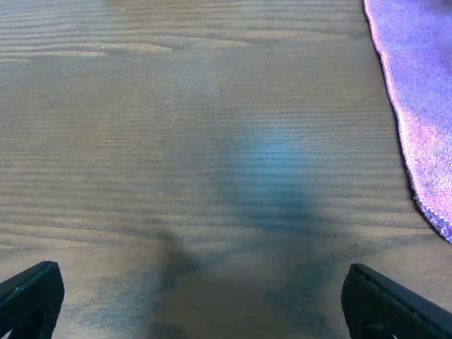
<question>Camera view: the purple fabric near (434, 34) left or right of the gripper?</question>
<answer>Right</answer>
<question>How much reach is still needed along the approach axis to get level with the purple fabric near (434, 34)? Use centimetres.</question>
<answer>21.9 centimetres</answer>
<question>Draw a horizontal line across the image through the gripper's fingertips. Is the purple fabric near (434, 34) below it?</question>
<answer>No</answer>
